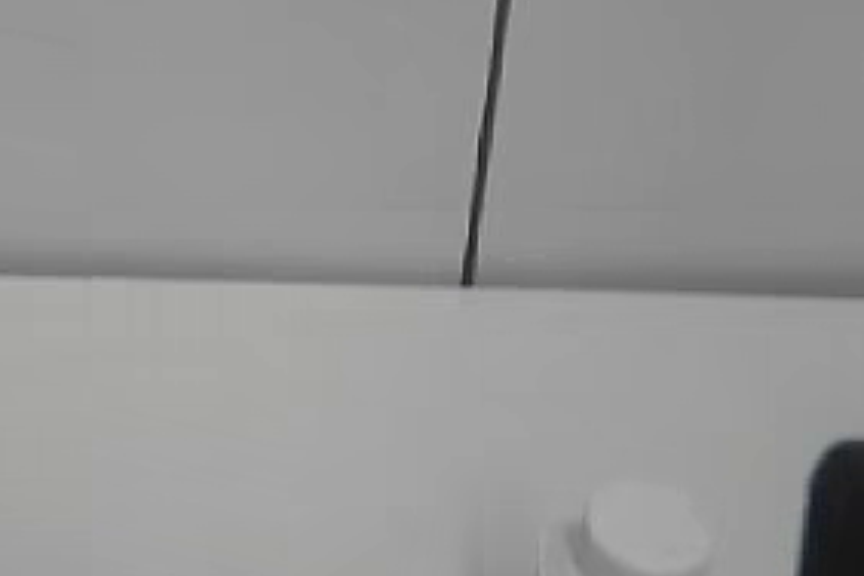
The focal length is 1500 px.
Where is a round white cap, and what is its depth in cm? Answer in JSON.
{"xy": [638, 543], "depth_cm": 45.8}
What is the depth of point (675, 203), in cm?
75.8
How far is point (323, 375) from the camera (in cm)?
69.8
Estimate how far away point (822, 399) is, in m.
0.690
